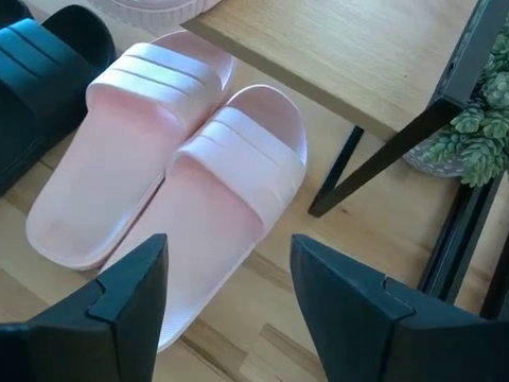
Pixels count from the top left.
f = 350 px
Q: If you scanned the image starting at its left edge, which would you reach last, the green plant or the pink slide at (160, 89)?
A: The green plant
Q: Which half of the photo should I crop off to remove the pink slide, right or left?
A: Left
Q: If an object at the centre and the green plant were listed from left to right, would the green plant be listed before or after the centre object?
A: After
